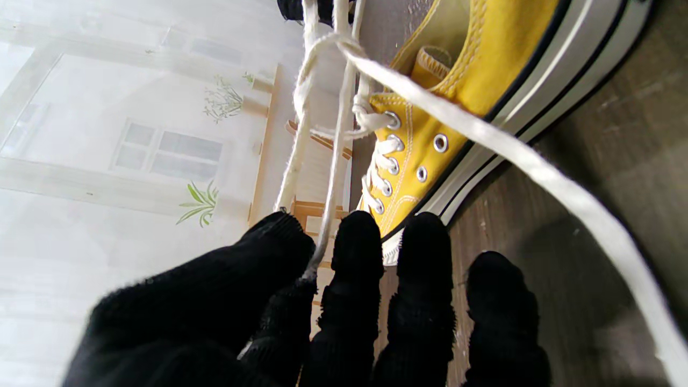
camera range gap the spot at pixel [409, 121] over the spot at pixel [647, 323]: 5.8 cm
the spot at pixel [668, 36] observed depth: 8.9 cm
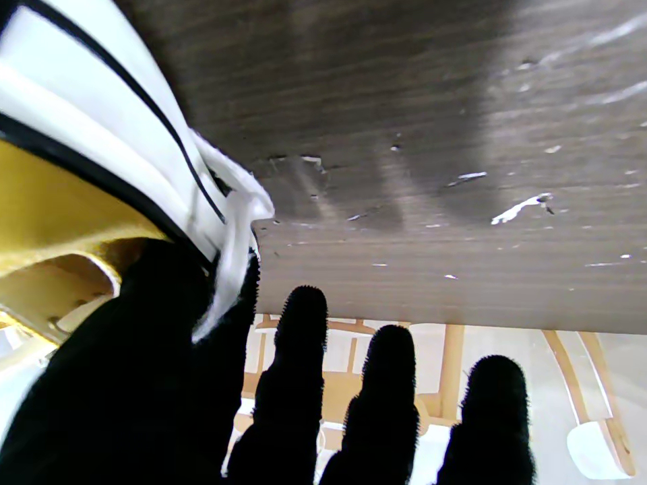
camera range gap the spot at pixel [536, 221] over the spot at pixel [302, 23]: 7.6 cm
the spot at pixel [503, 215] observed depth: 14.1 cm
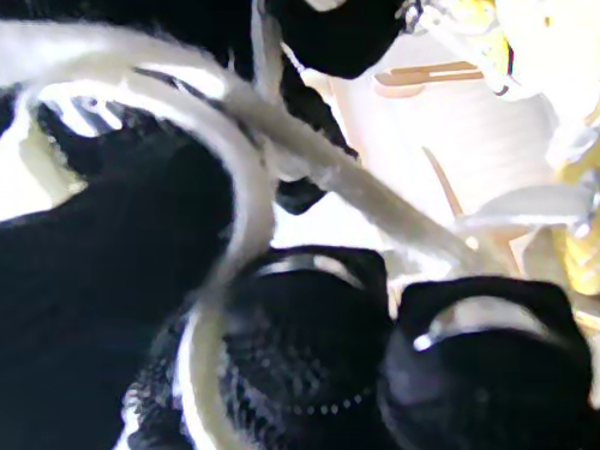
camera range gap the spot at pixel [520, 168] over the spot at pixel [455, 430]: 41.9 cm
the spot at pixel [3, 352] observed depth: 7.7 cm
